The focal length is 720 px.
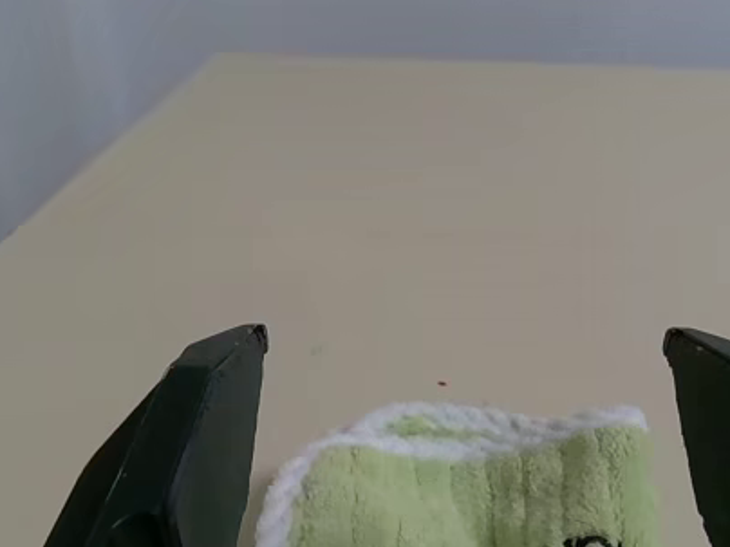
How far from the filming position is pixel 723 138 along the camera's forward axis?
2.064 ft

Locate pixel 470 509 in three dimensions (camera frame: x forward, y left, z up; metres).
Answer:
(0.187, -0.028, -0.063)

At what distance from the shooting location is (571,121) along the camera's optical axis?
0.674 m

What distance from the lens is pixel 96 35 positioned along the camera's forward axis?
103.9cm

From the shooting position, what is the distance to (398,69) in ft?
2.778

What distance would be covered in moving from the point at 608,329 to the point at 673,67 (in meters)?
0.604

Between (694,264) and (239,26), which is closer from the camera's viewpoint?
(694,264)

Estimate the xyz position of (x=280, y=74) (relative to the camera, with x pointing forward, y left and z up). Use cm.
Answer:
(83.3, 9.3, 22.3)

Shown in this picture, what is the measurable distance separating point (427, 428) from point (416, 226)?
11.02 inches

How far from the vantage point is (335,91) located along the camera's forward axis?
0.771 metres

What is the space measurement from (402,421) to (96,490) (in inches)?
5.43

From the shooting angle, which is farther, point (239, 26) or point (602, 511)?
point (239, 26)

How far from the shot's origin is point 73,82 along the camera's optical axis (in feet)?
3.621

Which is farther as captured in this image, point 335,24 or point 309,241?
point 335,24

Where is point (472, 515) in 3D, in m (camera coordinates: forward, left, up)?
(0.186, -0.029, -0.064)

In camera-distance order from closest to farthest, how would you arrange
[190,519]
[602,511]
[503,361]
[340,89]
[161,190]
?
[190,519] → [602,511] → [503,361] → [161,190] → [340,89]

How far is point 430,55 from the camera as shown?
2.922 feet

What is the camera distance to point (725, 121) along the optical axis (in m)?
0.672

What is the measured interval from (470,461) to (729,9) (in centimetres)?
81.9

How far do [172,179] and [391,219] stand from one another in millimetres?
178

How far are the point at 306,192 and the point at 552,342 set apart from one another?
0.790 feet

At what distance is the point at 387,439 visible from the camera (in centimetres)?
20.5

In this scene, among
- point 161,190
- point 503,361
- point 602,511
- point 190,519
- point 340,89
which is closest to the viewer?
point 190,519
